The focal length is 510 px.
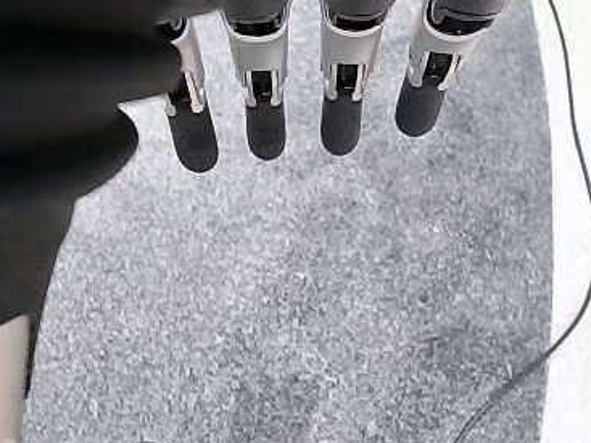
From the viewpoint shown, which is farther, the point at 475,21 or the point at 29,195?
the point at 475,21

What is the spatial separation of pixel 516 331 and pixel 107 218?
500 millimetres

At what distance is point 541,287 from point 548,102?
0.290m

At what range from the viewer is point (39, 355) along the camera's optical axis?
20.85 inches

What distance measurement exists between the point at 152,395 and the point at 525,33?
74.5 centimetres

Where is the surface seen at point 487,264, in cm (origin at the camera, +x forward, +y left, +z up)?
(61.9, -23.6, -5.5)

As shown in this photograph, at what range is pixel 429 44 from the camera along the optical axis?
0.502 ft

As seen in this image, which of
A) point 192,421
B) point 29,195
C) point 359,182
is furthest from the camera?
point 359,182

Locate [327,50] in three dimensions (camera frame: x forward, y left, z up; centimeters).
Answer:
(16.1, -1.0, 5.2)

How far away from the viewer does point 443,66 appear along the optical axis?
0.165 m

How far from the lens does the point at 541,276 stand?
2.031 ft

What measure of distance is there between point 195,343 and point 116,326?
0.089 meters

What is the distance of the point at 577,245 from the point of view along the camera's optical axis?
64.7cm

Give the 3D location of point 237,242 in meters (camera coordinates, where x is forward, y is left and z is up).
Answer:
(0.603, 0.069, -0.027)

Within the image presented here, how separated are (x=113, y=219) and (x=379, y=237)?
1.052ft

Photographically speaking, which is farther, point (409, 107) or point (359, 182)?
point (359, 182)

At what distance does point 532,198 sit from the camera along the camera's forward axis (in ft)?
2.190

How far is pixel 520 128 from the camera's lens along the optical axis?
0.718m

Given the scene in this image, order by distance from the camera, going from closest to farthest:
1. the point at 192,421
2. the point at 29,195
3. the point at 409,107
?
the point at 29,195 < the point at 409,107 < the point at 192,421

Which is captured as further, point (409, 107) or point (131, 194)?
point (131, 194)

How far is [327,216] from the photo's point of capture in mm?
629

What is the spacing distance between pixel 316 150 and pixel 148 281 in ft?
0.889

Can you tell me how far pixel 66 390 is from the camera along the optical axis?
20.29 inches
